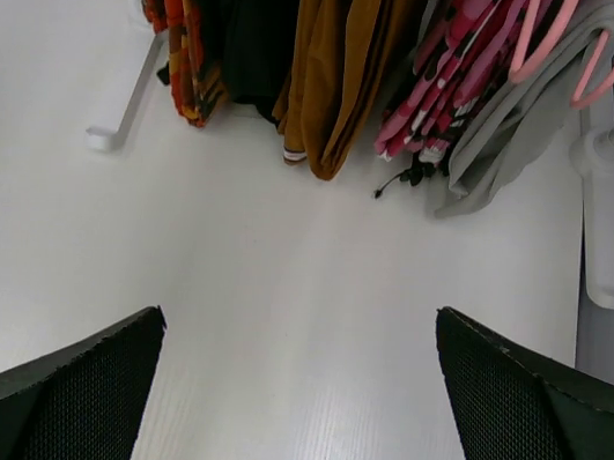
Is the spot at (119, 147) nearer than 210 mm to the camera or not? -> no
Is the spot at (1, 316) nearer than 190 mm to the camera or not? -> no
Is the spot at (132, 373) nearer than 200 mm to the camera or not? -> yes
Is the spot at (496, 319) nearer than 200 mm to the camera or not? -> no
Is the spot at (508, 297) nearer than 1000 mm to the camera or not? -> yes
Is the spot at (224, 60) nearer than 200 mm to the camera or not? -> no
